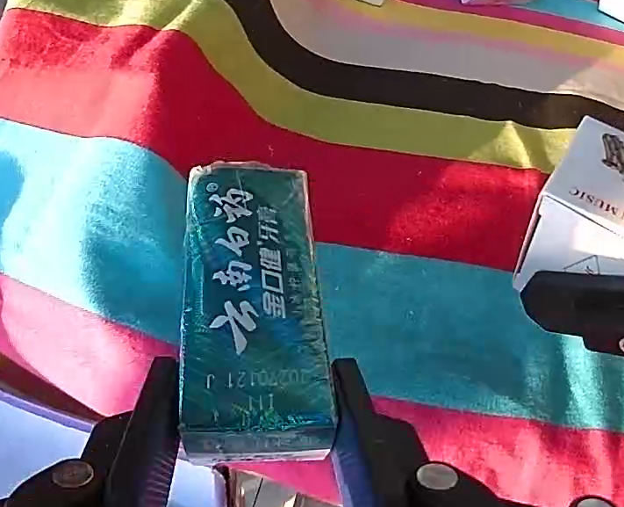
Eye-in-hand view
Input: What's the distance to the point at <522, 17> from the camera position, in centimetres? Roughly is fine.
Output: About 39cm.
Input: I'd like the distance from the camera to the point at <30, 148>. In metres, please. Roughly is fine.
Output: About 0.20m.
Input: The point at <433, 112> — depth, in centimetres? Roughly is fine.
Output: About 27cm.
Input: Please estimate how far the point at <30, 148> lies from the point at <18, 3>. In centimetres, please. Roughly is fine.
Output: About 10cm.
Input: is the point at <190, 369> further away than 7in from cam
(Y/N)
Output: N.
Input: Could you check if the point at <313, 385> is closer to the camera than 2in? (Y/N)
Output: N.
